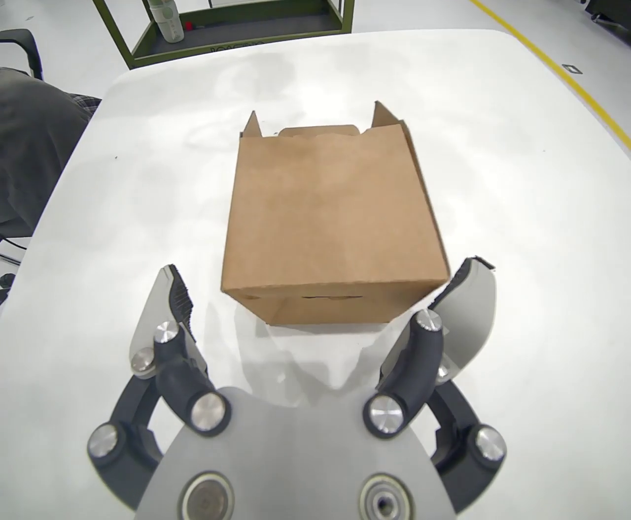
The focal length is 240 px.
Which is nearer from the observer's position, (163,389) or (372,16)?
(163,389)

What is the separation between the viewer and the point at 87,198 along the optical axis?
22.7 cm

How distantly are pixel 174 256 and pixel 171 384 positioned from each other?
145 mm

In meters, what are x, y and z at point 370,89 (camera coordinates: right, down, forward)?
(0.076, -0.184, 0.261)

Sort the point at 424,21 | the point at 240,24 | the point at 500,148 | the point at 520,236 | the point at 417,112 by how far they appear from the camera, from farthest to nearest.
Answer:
the point at 424,21, the point at 240,24, the point at 417,112, the point at 500,148, the point at 520,236

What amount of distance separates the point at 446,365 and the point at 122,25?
337.0 centimetres

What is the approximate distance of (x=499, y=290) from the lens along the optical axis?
15.3cm

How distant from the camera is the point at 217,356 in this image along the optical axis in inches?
5.99

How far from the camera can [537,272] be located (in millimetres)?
155

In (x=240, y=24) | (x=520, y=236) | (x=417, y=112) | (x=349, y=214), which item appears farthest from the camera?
(x=240, y=24)

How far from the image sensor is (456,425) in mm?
68

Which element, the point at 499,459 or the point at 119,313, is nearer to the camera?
the point at 499,459

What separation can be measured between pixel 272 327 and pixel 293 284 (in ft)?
0.265

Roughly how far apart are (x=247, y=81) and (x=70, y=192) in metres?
0.236

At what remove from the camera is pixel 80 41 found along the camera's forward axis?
1948 millimetres

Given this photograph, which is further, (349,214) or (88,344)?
(88,344)

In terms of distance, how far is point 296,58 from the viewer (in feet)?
0.995

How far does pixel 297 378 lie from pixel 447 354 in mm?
96

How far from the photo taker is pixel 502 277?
0.156m

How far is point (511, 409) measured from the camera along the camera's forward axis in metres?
0.123

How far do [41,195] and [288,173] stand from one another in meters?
0.498

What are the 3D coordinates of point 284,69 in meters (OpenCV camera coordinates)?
(-0.026, -0.234, 0.295)

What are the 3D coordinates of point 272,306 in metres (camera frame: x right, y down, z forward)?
(-0.015, 0.026, 0.112)
